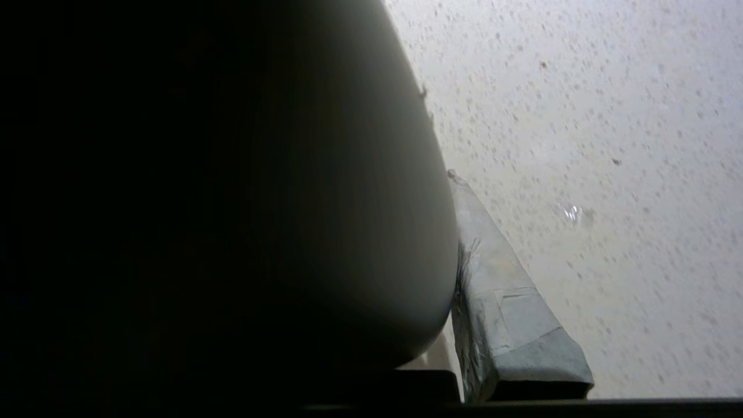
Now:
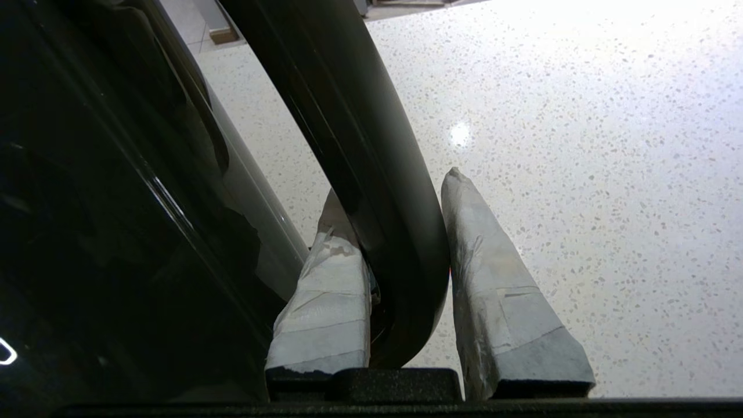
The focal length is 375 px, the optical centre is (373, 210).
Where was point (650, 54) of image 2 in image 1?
out of view
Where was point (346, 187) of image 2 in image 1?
moved
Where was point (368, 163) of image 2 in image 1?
moved
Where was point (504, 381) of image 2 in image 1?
on the gripper
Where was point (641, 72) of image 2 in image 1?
out of view
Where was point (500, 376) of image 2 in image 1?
on the gripper
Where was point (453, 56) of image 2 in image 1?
out of view
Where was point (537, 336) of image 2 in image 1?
on the gripper
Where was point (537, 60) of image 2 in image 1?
out of view
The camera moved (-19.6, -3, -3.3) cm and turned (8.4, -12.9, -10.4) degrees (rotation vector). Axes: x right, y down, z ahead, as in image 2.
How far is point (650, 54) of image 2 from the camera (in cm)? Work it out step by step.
Match in image 1: out of view, so can't triangulate
Estimated depth ≈ 37.6 cm
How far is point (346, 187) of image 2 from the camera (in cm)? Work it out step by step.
Match in image 1: it moved, so can't triangulate
Estimated depth ≈ 8.4 cm
